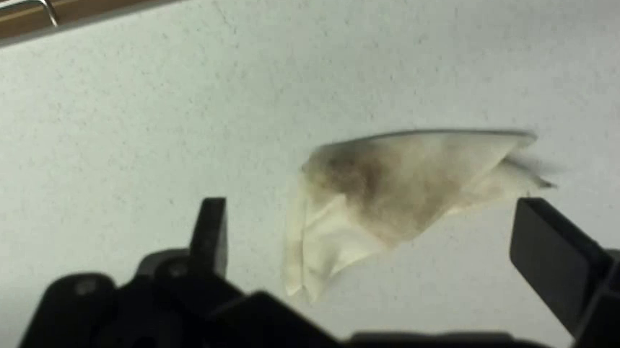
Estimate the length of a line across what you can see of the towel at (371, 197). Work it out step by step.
True size ≈ 22.2 cm
Endpoints: (285, 238), (516, 130)
Apparent size = √((516 − 285)² + (238 − 130)²) = 255 px
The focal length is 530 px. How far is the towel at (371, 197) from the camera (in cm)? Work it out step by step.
Distance from the camera = focal length × true size / apparent size = 530 × 22.2 / 255 = 46.1 cm
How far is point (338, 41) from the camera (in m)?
0.398
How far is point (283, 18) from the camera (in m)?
0.391
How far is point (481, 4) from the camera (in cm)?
37.8
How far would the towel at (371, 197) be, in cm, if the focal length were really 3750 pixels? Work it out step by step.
Distance from the camera = focal length × true size / apparent size = 3750 × 22.2 / 255 = 326.5 cm
